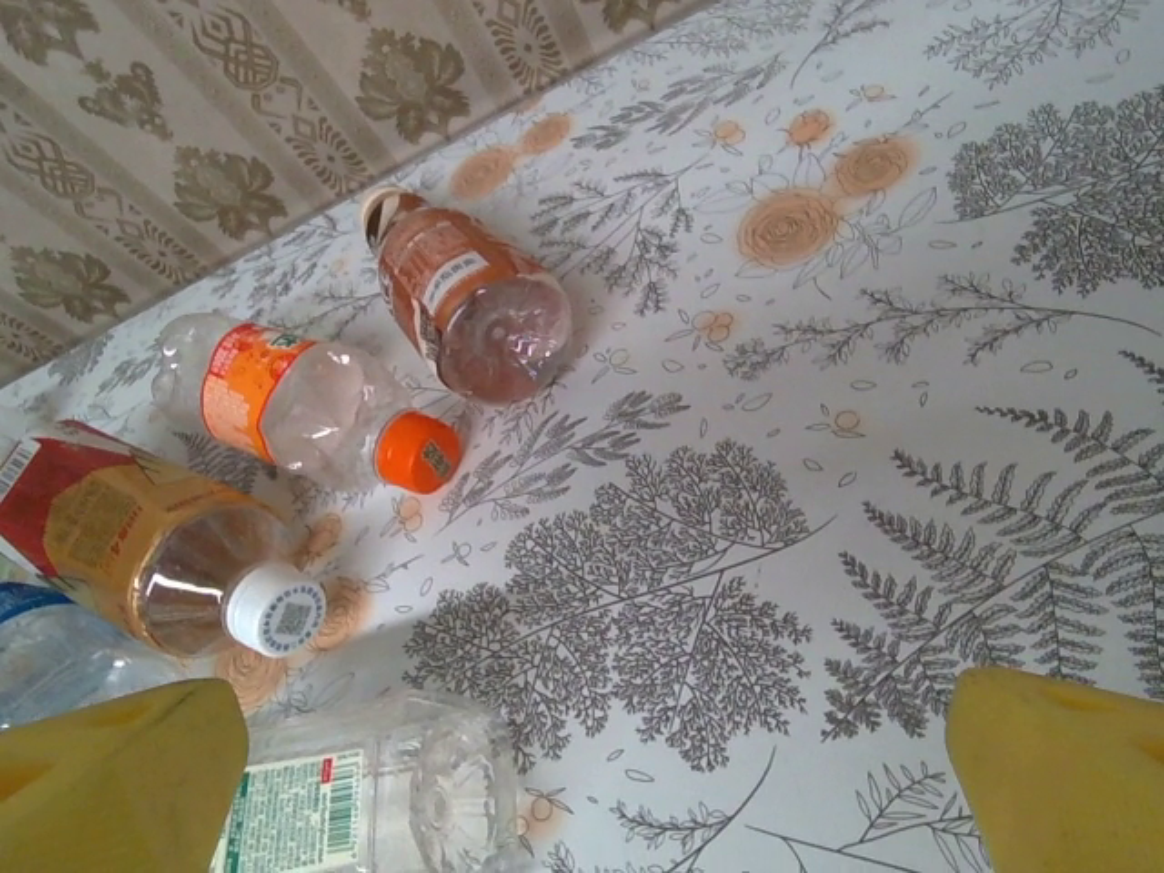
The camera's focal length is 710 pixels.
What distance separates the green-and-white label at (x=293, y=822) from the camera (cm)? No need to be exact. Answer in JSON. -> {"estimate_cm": 18}
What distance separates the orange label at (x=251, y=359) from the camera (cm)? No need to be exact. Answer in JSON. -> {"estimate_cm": 30}
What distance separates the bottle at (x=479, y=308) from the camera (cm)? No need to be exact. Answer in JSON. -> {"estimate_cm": 25}
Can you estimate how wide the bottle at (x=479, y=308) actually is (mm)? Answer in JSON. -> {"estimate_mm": 51}
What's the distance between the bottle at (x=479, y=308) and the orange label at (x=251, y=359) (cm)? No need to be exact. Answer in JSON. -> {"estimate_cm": 11}
